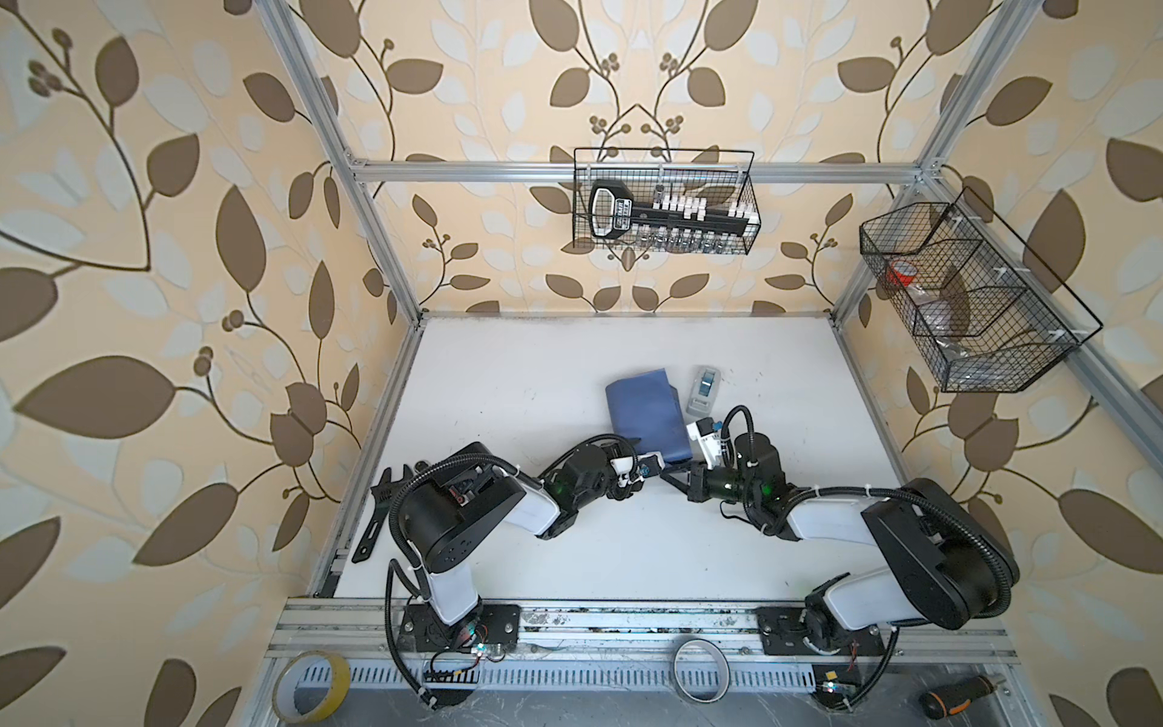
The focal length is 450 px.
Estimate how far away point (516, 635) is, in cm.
74.8
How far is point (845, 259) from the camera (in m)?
1.123
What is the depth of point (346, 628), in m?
0.773
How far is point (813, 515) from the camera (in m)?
0.612
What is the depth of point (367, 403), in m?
1.051
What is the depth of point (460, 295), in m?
1.223
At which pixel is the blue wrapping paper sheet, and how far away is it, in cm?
(647, 409), 95.3 cm
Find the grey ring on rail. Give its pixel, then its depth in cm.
(722, 681), 71.4 cm
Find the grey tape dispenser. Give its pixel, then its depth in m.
(705, 387), 1.020 m
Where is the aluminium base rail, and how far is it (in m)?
(303, 628), 0.771 m
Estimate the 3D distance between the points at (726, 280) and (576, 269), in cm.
39.6
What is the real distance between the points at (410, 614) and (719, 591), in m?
0.541
